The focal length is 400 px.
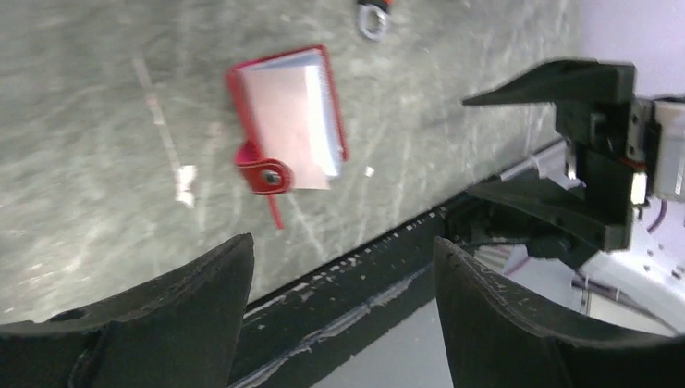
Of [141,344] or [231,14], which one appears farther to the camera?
[231,14]

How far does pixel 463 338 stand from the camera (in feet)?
0.338

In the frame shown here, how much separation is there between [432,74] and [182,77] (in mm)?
254

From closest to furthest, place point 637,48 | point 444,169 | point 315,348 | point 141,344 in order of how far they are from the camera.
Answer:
point 141,344 < point 315,348 < point 444,169 < point 637,48

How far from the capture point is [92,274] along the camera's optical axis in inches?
11.10

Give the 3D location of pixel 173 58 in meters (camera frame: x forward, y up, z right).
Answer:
(0.282, 0.094, -0.117)

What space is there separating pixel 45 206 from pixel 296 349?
244 mm

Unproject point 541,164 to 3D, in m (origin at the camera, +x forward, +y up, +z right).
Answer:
(0.589, 0.045, 0.300)

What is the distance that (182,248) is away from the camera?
1.029 feet

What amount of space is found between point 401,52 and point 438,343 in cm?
37.7

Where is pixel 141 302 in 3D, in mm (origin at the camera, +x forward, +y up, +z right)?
(86, -23, -42)

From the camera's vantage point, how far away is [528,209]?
1.013 feet

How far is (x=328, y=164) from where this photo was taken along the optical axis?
0.320 meters

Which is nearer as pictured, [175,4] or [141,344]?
[141,344]

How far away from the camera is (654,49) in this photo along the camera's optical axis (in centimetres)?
56.2

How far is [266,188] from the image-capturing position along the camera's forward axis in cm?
32.6

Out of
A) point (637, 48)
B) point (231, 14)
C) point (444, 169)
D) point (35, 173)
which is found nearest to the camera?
point (35, 173)

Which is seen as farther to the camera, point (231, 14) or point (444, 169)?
point (444, 169)

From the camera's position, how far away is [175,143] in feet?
0.966

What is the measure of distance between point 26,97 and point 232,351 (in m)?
0.218

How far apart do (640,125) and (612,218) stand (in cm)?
6.6

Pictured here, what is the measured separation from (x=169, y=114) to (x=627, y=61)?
2.161 feet

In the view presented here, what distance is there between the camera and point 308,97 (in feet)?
0.954
